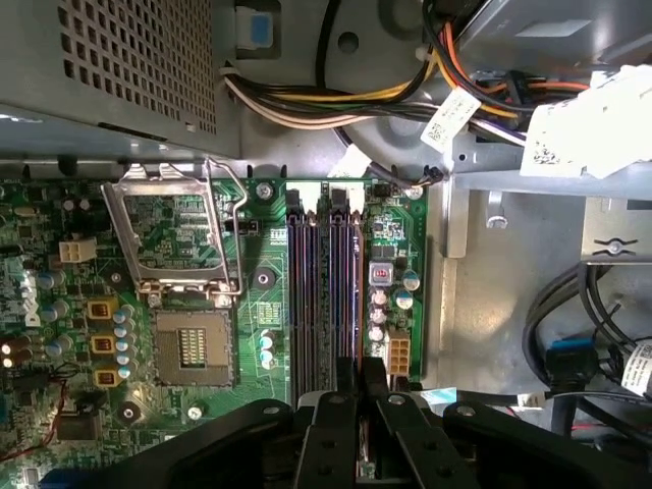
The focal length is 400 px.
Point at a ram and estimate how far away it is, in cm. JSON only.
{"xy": [359, 306], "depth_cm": 19.5}
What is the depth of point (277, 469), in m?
0.099
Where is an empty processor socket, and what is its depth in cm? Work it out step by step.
Position in the image: (194, 351)
Opposite edges: (157, 349), (230, 348)
Apparent size = √((230 − 157)² + (349 − 348)²) = 73 px
Actual size ≈ 3.8 cm
Depth = focal length × actual size / apparent size = 400 × 3.8 / 73 = 20.8 cm
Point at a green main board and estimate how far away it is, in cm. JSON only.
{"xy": [61, 337], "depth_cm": 20.8}
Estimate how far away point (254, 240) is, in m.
0.199
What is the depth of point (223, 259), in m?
0.185
